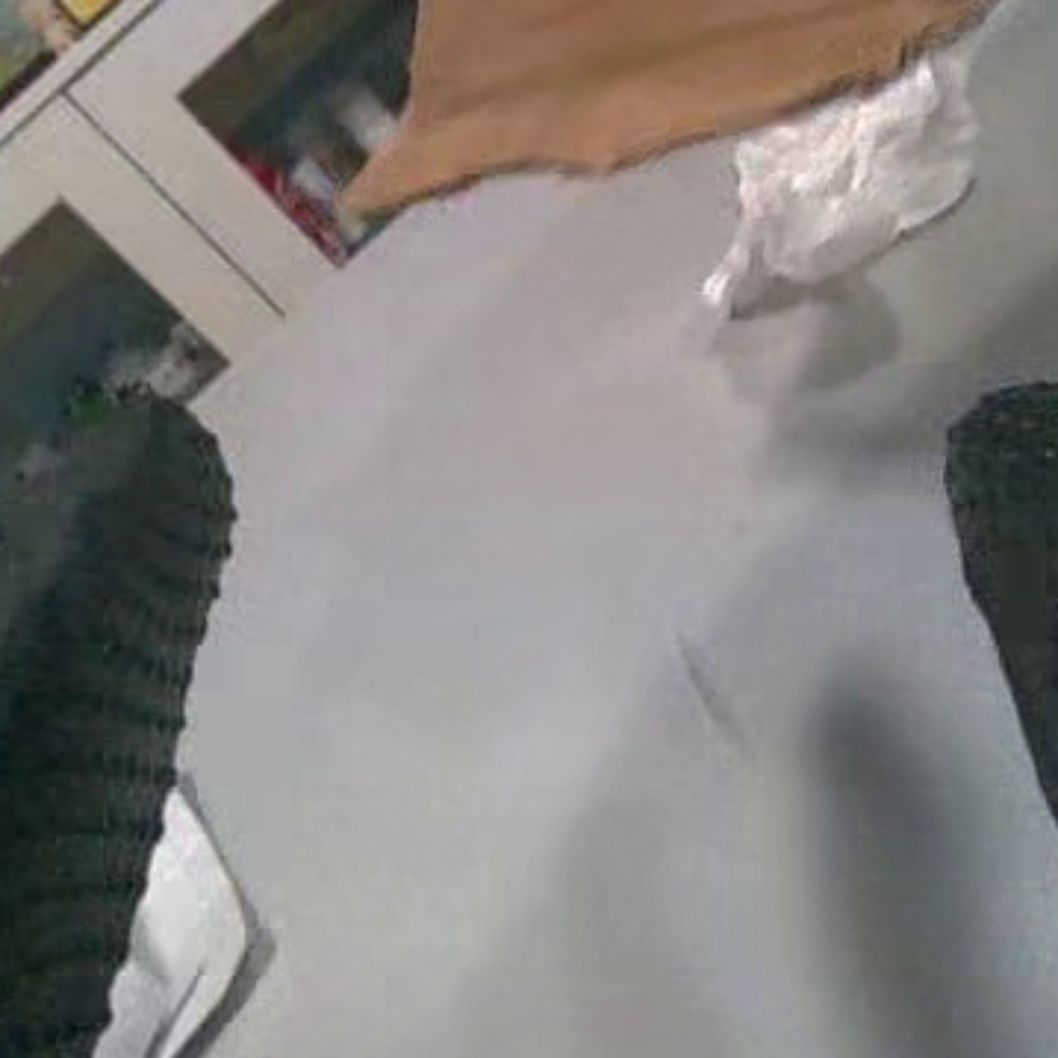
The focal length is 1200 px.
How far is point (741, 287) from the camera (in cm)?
35.5
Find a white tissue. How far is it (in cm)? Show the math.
Position in the image: (844, 178)
Opposite edges: (737, 231), (977, 125)
Size in the image = √((977 − 737)² + (231 − 125)²) = 262 px
Actual size ≈ 7.2 cm
Distance from the camera = focal length × actual size / size in the image = 1200 × 7.2 / 262 = 33.0 cm
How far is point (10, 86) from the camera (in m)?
1.21
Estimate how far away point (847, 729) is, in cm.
21.4
